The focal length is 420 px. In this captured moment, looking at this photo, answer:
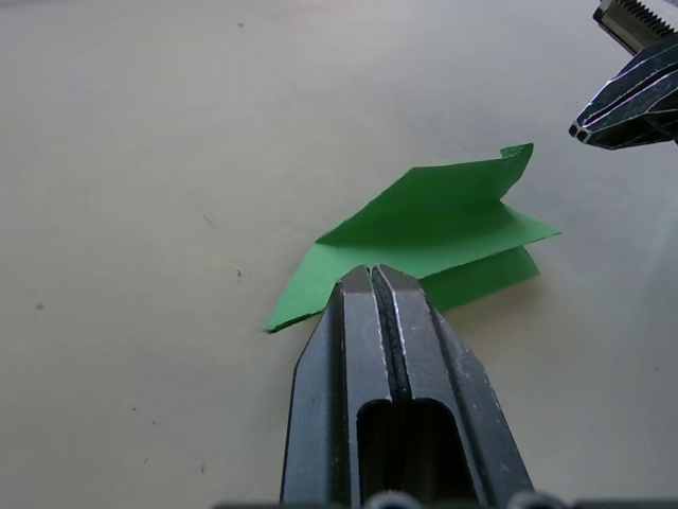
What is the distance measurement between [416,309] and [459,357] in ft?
0.035

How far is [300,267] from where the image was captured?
0.535 feet

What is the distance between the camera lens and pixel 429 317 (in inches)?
2.78

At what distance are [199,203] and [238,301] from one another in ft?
0.164

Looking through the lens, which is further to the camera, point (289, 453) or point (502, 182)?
point (502, 182)

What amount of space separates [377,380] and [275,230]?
11.9 centimetres

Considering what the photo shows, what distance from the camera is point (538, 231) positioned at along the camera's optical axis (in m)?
0.203

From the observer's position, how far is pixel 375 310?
0.233 feet

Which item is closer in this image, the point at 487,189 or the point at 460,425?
the point at 460,425

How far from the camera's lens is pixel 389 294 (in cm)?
7.6

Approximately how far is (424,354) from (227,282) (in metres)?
0.107

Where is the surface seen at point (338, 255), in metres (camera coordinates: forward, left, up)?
(0.164, 0.000, -0.001)

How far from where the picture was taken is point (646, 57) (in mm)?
167

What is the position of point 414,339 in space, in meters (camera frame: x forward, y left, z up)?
(0.067, -0.012, -0.014)

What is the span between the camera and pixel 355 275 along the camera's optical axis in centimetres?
8.4

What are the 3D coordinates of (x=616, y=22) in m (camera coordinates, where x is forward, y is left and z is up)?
(0.192, -0.130, 0.108)

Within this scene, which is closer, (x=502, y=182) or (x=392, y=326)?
(x=392, y=326)

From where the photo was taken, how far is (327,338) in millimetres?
69

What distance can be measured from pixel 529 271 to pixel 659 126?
75 mm

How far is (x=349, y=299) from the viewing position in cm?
7.3
